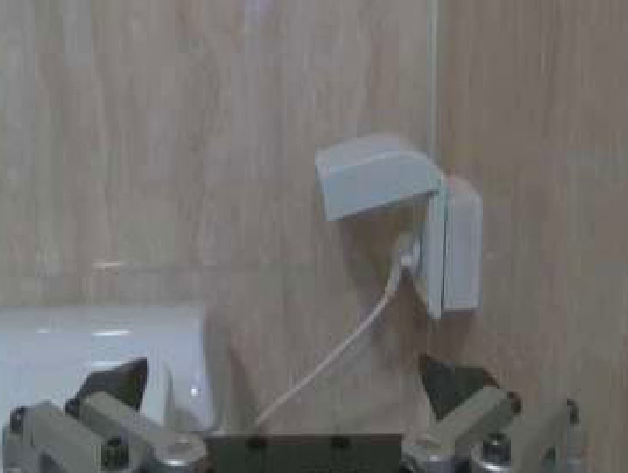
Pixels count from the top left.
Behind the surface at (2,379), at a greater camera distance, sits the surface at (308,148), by 9.1 inches.
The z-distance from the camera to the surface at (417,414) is 28.6 inches.
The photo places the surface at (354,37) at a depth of 26.3 inches.
